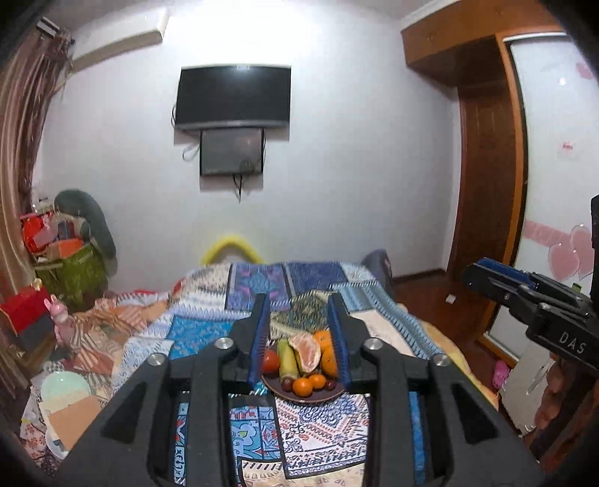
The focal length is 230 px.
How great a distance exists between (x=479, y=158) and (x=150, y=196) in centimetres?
267.7

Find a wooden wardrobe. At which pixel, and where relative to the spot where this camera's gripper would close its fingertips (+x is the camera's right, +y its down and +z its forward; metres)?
(487, 169), offset (1.658, -0.679, 1.337)

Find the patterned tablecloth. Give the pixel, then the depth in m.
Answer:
(318,438), 0.268 m

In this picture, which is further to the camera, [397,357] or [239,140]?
[239,140]

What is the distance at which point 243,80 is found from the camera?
1153 mm

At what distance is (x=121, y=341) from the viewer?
590 millimetres

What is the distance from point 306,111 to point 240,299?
4.242 ft

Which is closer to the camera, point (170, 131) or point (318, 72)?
point (170, 131)

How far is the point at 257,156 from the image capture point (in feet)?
4.330

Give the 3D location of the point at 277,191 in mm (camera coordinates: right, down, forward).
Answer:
(-149, -332, 1489)

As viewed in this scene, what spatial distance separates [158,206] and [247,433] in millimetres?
1425

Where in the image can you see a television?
[234,97]

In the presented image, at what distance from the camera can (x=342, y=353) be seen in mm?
79

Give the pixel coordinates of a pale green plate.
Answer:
[66,386]

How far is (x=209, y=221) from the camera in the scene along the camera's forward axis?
1418 millimetres

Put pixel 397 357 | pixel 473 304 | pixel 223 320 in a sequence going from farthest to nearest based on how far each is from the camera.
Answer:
pixel 473 304
pixel 223 320
pixel 397 357

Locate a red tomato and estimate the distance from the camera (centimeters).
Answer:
(271, 362), 39.1 centimeters

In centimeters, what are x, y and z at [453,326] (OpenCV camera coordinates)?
(114.0, 63.0, 135.0)

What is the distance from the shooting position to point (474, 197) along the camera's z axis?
5.479 feet

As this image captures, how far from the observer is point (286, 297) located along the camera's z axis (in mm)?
721

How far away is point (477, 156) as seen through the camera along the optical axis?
1549 mm

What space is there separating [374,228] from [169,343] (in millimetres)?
1659
